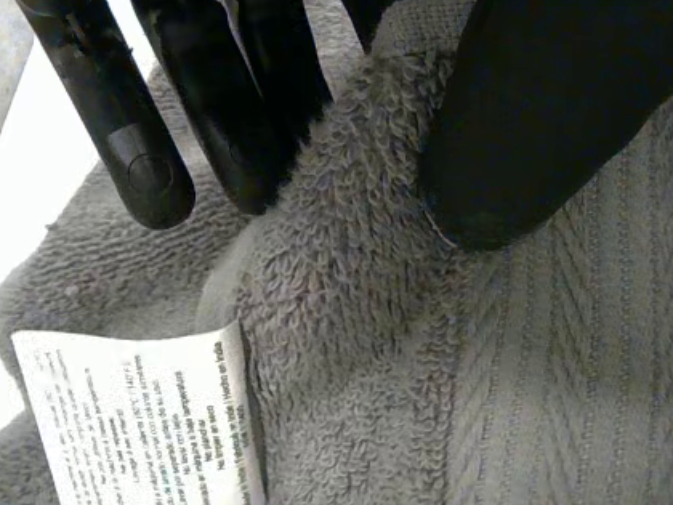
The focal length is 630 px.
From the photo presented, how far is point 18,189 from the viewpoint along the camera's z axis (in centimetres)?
44.1

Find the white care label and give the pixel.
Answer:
(141, 430)

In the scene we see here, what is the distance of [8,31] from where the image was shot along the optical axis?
0.57 metres

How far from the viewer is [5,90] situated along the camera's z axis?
559mm

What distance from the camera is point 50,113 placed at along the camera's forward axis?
44.9 centimetres

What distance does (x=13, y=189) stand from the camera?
0.45 meters
